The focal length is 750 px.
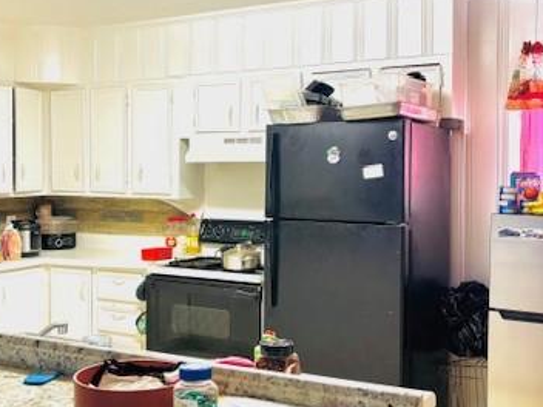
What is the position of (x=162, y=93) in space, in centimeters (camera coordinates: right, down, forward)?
(-69, -70, 474)

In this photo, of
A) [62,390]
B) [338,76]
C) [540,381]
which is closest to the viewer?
[62,390]

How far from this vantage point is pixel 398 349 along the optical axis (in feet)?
11.4

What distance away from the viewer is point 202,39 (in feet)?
15.1

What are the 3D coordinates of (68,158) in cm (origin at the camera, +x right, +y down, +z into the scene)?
(-141, -32, 512)

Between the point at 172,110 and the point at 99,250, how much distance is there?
1.33 m

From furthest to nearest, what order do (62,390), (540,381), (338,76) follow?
(338,76) > (540,381) > (62,390)

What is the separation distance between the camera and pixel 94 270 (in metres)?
4.75

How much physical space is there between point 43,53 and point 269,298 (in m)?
2.43

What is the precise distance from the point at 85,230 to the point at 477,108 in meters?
2.91

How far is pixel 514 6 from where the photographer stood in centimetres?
401

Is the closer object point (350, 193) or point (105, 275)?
point (350, 193)

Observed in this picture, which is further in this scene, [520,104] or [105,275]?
[105,275]

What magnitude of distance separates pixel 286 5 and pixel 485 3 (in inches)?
41.7

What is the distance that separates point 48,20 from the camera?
15.6 ft

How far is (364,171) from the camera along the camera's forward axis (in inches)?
140

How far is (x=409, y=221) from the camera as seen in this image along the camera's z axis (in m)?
3.53

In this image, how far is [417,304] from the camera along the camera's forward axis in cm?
362

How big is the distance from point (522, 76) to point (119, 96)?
2.47 meters

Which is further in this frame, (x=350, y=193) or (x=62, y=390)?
(x=350, y=193)

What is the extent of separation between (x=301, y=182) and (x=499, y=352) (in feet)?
3.89

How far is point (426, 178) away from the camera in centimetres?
371

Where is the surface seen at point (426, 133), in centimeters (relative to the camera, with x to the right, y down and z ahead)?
(74, -34, 369)
